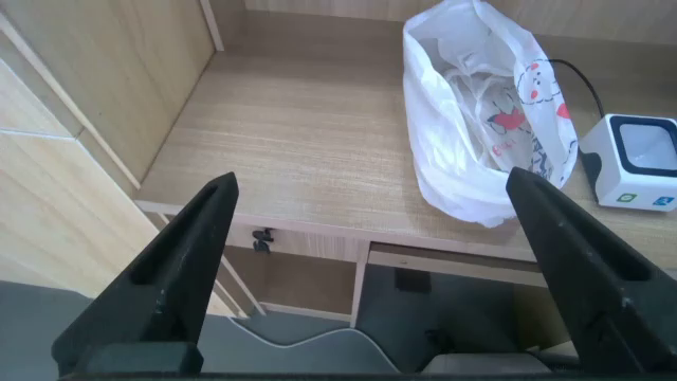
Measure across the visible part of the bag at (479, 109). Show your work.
True size ≈ 19.2 cm
Edges: (408, 134), (556, 83)
Size in pixels = √((556 - 408)² + (134 - 83)²) = 157 px
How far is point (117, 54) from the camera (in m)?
0.392
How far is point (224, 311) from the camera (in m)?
0.964
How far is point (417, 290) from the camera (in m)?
1.085
